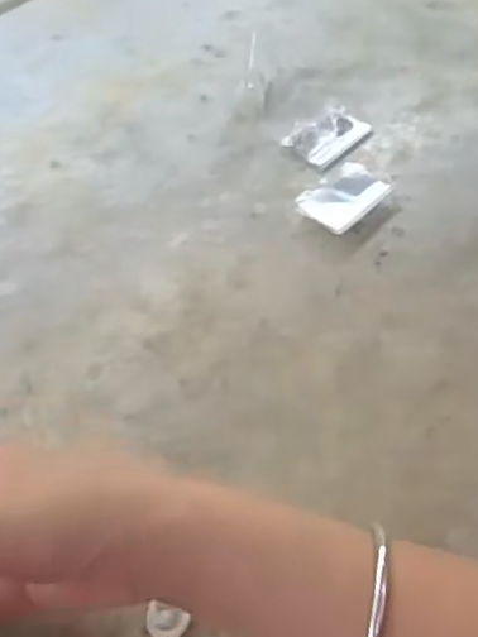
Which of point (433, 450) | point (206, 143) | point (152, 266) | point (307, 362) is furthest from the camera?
point (206, 143)

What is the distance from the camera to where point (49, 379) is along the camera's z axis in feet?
1.434

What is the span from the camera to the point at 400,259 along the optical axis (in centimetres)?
45.3

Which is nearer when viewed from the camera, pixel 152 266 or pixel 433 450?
pixel 433 450

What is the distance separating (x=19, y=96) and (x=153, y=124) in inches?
4.45

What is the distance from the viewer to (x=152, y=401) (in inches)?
16.56

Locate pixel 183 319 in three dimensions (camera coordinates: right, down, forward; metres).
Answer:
(-0.030, 0.000, 0.450)

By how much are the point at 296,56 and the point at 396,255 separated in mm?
208

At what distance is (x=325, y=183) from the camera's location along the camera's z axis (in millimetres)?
482

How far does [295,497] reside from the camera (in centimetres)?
37.7

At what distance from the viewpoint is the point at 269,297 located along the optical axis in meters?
0.450

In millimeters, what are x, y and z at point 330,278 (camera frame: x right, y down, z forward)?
(53, -23, 452)

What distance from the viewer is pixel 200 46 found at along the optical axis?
598 millimetres

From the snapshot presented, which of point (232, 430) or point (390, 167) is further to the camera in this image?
point (390, 167)

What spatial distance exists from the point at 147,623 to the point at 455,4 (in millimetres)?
496

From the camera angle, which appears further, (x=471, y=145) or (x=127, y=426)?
(x=471, y=145)

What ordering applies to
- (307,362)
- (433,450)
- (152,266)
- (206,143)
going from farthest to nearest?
1. (206,143)
2. (152,266)
3. (307,362)
4. (433,450)

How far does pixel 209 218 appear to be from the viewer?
1.616ft

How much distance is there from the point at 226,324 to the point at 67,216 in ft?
0.452

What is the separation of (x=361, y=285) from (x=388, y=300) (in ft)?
0.063

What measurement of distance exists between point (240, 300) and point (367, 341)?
0.077m

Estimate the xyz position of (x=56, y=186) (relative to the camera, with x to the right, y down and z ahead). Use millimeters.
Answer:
(-120, -88, 529)

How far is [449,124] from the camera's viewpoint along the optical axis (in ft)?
1.692
